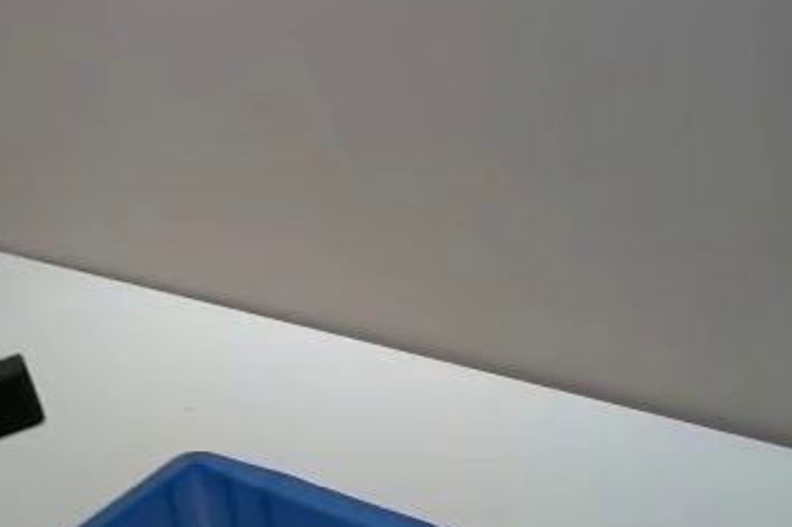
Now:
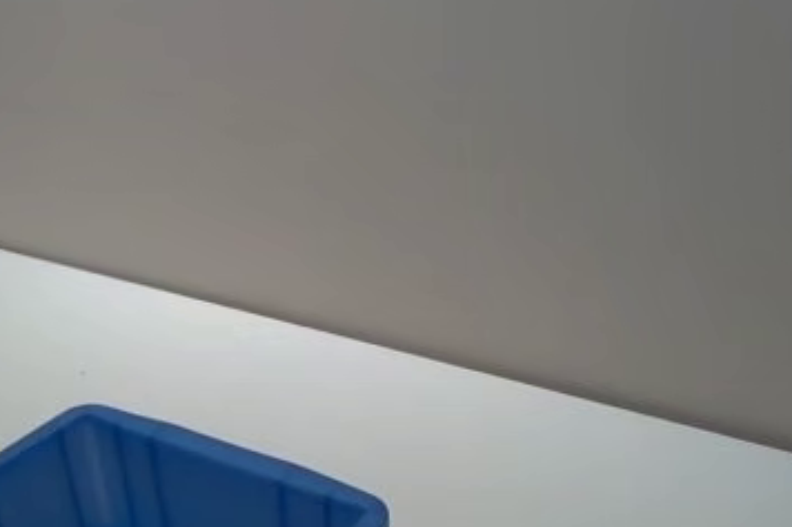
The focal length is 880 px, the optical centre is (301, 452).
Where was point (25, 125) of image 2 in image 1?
[118, 149]
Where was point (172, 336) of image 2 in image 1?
[271, 365]
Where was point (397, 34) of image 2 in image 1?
[514, 45]
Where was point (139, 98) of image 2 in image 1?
[234, 120]
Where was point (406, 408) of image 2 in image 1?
[524, 442]
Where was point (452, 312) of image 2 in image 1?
[571, 337]
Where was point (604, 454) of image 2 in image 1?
[749, 496]
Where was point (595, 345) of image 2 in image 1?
[733, 374]
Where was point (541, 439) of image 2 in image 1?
[677, 478]
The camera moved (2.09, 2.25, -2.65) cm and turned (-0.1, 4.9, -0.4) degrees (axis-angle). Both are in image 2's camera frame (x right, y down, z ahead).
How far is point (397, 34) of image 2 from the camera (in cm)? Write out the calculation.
In image 1: (514, 45)
Lens distortion: small
Corrected for the turn = (514, 45) rotated by (0.1, -4.9, 0.4) degrees = (439, 51)
Disparity in x = 439 - 397 = 42 px
Pixels from centre = 439 - 301 = 138 px
Depth = (focal length · move right - pixels from centre · move ahead) / disparity = (880 · 2.09 - 138 · (-2.65)) / 42 = (1839.2 - (-365.7)) / 42 = 2204.9 / 42 = 52.5 cm
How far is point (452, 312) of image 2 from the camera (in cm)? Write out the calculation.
In image 1: (571, 337)
Lens distortion: small
Corrected for the turn = (571, 337) rotated by (0.1, -4.9, 0.4) degrees = (491, 340)
Disparity in x = 491 - 452 = 39 px
Pixels from centre = 491 - 301 = 190 px
Depth = (focal length · move right - pixels from centre · move ahead) / disparity = (880 · 2.09 - 190 · (-2.65)) / 39 = (1839.2 - (-503.5)) / 39 = 2342.7 / 39 = 60.1 cm
